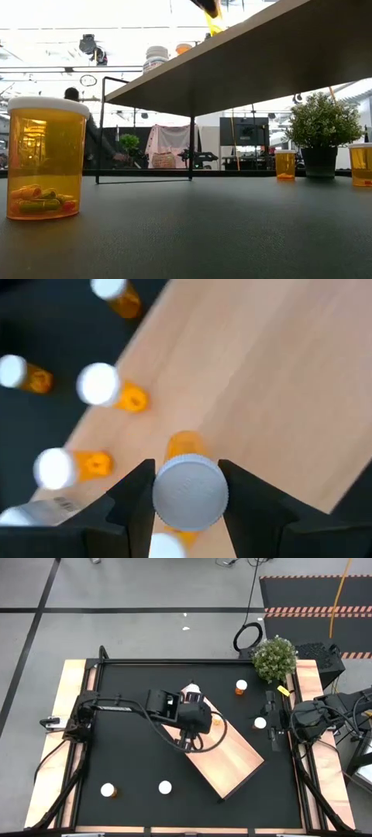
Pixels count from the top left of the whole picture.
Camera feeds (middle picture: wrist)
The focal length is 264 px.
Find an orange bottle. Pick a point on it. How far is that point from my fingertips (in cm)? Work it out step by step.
Where the fingertips would meet: at (190, 474), depth ≈ 11.0 cm
Orange bottle: at (185, 493), depth ≈ 8.5 cm
Ahead = object depth - fingertip depth = 8.5 - 11.0 = -2.5 cm
Right of the fingertips ≈ -0.4 cm
Down from the fingertips ≈ 0.2 cm
Distance = sqrt(ahead^2 + right^2 + down^2) = sqrt((-2.5)^2 + (-0.4)^2 + 0.2^2) = 2.5 cm
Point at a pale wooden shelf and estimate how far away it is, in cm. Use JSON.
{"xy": [294, 385], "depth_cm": 18.1}
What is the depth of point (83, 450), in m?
0.226
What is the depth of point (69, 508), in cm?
21.0
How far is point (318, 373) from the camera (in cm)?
17.7
